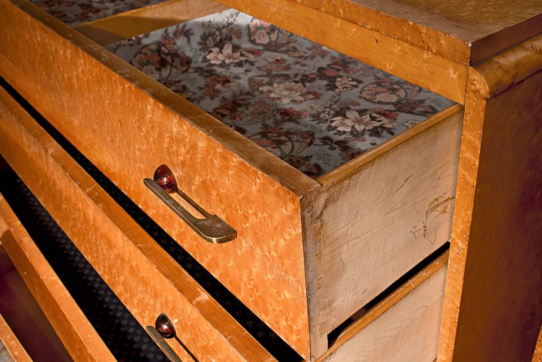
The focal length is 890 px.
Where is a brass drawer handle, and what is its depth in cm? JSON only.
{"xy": [198, 225], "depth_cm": 89.8}
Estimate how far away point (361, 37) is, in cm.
93.3
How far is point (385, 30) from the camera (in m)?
0.894
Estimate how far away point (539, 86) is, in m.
0.899
